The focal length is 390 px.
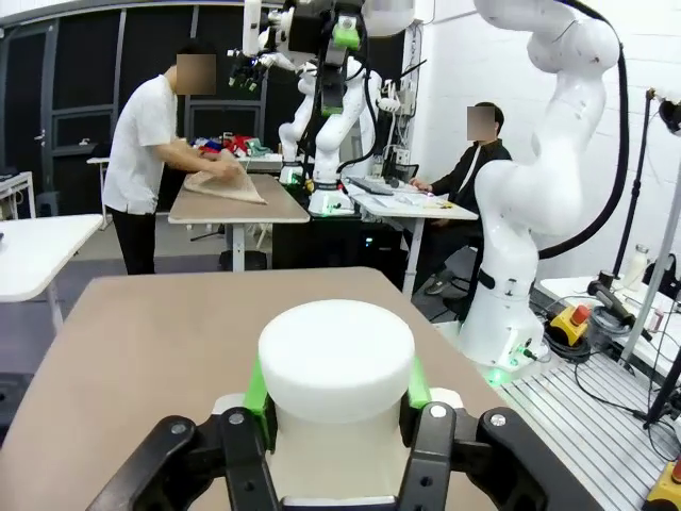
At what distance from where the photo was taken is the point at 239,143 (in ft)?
12.464

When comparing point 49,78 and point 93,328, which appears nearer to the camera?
point 93,328

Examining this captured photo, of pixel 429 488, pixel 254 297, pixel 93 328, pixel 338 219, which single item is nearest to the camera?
pixel 429 488

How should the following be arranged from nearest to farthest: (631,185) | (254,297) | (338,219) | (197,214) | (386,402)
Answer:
(386,402)
(254,297)
(197,214)
(338,219)
(631,185)

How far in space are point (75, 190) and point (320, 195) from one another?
4152 mm

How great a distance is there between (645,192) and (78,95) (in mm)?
5736

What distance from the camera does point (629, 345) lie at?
0.719 m

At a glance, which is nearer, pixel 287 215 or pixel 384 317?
pixel 384 317

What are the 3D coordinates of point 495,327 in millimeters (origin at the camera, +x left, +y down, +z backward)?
(-302, 126, -698)

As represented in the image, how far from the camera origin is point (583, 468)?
0.462 metres

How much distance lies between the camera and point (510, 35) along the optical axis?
2848 millimetres

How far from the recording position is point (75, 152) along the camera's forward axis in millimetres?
3940

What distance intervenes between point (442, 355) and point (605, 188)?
242.5 cm

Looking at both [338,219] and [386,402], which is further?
[338,219]

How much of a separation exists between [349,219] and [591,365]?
1241mm

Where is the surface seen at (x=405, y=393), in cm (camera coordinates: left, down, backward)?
(-2.1, 4.2, -11.7)

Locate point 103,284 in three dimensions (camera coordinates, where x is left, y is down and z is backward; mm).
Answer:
(449, 43, -639)

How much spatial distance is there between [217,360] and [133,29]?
16.155 ft

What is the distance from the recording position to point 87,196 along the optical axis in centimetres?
421.5

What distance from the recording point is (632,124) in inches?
73.64

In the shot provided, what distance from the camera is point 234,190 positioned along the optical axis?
197.6 cm

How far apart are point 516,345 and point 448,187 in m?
1.936

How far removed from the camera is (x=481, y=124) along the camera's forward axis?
2230 millimetres
